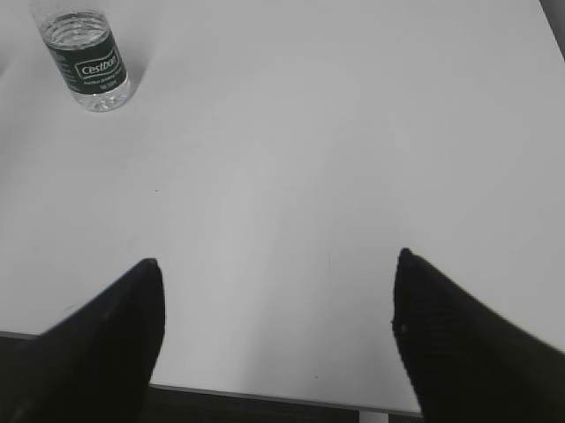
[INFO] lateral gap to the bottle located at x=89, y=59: 16.9 centimetres left
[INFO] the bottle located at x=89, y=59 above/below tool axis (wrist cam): 2.1 centimetres up
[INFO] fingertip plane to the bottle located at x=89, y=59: 32.3 centimetres
